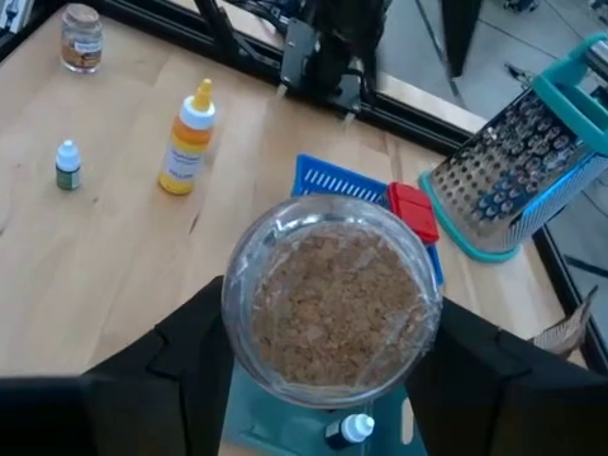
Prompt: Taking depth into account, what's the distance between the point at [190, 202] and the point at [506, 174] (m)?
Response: Looks like 0.359 m.

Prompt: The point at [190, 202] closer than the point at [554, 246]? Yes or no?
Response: Yes.

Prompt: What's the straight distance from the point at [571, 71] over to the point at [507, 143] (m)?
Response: About 0.095 m, straight-line.

